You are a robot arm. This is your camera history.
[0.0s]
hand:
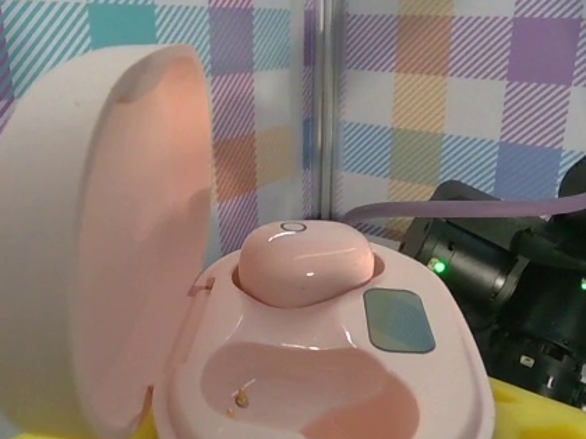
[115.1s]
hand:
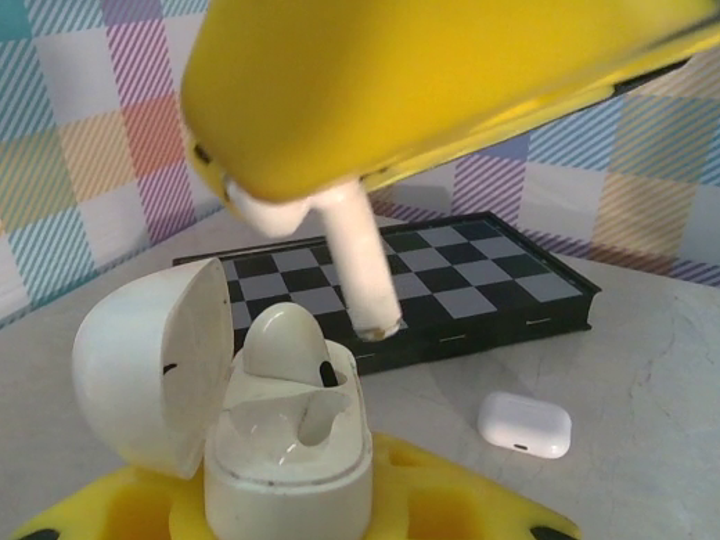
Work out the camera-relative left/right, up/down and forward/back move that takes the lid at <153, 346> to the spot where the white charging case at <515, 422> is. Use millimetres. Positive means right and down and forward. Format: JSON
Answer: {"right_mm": 169, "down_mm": 99, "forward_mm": 310}
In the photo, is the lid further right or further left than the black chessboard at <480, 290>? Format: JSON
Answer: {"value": "left"}
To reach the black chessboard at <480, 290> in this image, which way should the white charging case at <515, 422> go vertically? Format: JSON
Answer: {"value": "up"}
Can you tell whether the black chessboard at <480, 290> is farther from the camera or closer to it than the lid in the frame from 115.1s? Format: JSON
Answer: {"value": "farther"}
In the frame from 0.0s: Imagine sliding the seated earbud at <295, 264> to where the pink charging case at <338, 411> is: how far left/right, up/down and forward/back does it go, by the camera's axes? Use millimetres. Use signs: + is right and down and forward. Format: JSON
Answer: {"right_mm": 6, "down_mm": 15, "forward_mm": -17}
